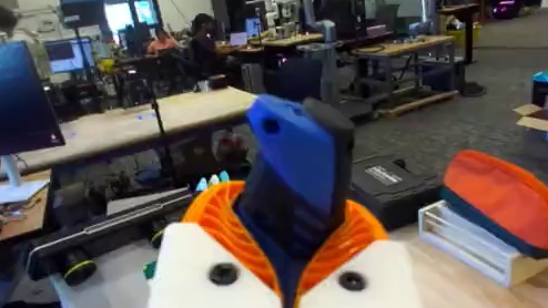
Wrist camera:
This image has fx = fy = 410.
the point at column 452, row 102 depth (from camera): 432.1 cm
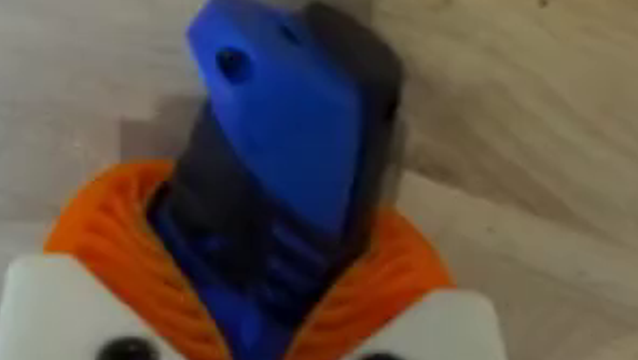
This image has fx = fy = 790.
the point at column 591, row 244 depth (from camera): 22.6 cm
